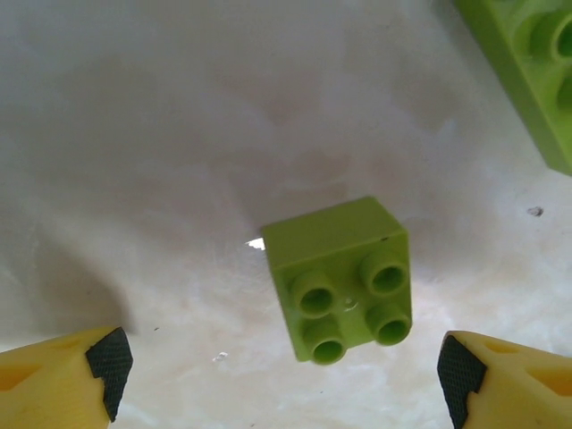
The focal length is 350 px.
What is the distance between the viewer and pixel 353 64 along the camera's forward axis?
7.7cm

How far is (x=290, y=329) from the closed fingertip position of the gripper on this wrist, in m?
0.012

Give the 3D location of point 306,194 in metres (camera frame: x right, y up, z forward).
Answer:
(0.007, 0.006, 0.090)

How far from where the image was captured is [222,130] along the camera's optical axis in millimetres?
79

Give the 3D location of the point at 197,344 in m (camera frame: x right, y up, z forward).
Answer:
(-0.025, -0.039, 0.107)

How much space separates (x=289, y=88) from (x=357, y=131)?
0.065 feet

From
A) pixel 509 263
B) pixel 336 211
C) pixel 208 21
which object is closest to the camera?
pixel 208 21

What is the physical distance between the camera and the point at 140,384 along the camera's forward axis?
110mm

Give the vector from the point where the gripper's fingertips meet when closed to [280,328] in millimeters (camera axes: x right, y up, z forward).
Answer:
(-1, 0, 16)

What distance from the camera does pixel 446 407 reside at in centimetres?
14.7

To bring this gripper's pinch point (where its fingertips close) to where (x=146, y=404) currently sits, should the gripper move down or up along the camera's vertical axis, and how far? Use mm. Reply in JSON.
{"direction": "down", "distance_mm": 27}

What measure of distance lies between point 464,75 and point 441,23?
0.044 feet

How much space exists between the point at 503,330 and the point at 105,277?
0.137m

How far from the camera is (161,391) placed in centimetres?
11.3

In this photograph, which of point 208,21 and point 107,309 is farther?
point 107,309

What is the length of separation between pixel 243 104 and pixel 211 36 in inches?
0.58

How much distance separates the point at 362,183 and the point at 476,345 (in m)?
0.046

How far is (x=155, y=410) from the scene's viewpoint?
0.117 meters

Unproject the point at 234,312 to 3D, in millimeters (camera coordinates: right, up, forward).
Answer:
(-13, -28, 103)

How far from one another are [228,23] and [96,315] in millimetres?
81

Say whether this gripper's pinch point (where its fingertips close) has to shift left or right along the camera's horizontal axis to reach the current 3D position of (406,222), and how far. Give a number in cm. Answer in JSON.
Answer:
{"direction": "right", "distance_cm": 3.5}

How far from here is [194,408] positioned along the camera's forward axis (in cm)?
12.0

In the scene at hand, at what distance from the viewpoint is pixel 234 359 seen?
0.112 meters

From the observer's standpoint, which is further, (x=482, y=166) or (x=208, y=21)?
(x=482, y=166)

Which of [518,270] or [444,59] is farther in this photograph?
[518,270]

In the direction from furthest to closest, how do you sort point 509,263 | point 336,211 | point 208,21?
point 509,263 > point 336,211 > point 208,21

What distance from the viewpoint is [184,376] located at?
4.41 inches
